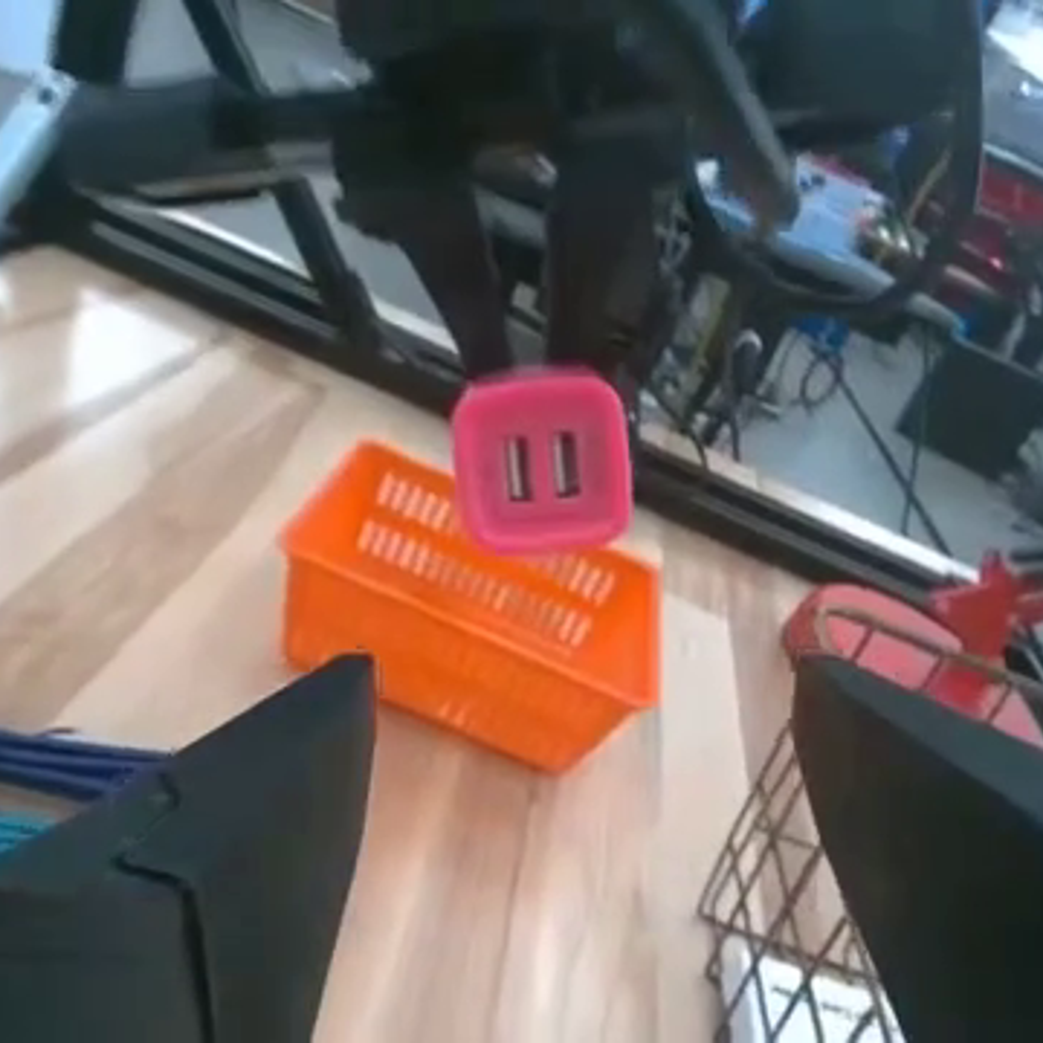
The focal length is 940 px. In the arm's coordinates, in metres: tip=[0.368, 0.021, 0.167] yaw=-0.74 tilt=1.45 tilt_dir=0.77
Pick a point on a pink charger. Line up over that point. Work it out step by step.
Pink charger: pixel (537, 421)
Going straight down, the gripper lands: below the image
Error right in the image: about -0.003 m
Error up in the image: about 0.079 m
Image right, in the arm's axes = (cos(yaw), sin(yaw)) = (cos(-0.74), sin(-0.74)) = (0.738, -0.674)
Image up, in the arm's axes = (-sin(yaw), cos(yaw)) = (0.674, 0.738)
Move = error right * image right + error up * image up = -0.003 * (0.738, -0.674) + 0.079 * (0.674, 0.738) = (0.051, 0.060) m
New position = tip + move = (0.368, 0.021) + (0.051, 0.060) = (0.419, 0.081) m
Distance to move = sqrt(0.051^2 + 0.060^2) = 0.079 m
Lined up already (within 0.02 m)? 0.079 >= 0.02, so no
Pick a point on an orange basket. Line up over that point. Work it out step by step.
Orange basket: pixel (525, 699)
Going straight down, the gripper lands: below the image
Error right in the image: about 0.067 m
Error up in the image: about 0.199 m
Image right, in the arm's axes = (cos(yaw), sin(yaw)) = (cos(-0.74), sin(-0.74)) = (0.738, -0.674)
Image up, in the arm's axes = (-sin(yaw), cos(yaw)) = (0.674, 0.738)
Move = error right * image right + error up * image up = 0.067 * (0.738, -0.674) + 0.199 * (0.674, 0.738) = (0.184, 0.102) m
New position = tip + move = (0.368, 0.021) + (0.184, 0.102) = (0.552, 0.123) m
Distance to move = sqrt(0.184^2 + 0.102^2) = 0.210 m
Lined up already (within 0.02 m)? 0.210 >= 0.02, so no
